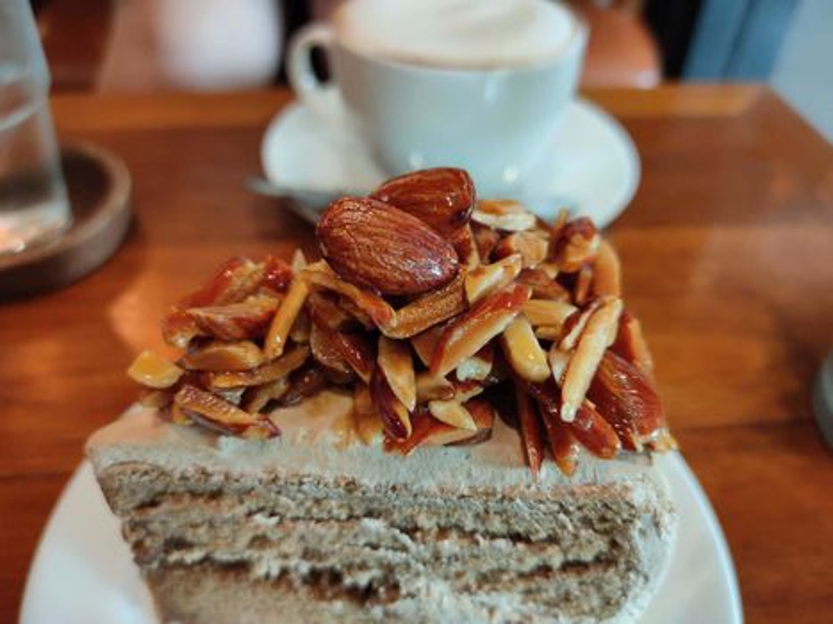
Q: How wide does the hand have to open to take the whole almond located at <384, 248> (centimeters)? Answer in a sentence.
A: The physical width of the whole almond located at <384, 248> comes out to 1.3 centimeters.
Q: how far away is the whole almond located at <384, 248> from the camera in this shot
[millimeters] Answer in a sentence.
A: From where the picture was taken, the whole almond located at <384, 248> is about 194 millimeters away.
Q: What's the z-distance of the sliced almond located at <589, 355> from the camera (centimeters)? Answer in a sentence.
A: Relative to the camera, the sliced almond located at <589, 355> sits at a depth of 19.8 centimeters.
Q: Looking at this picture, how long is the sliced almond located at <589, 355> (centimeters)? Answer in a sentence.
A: Along its longest axis, the sliced almond located at <589, 355> measures 2.0 centimeters.
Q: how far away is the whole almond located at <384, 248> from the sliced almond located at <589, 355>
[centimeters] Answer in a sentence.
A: The estimated distance from the whole almond located at <384, 248> to the sliced almond located at <589, 355> is 3.6 centimeters.
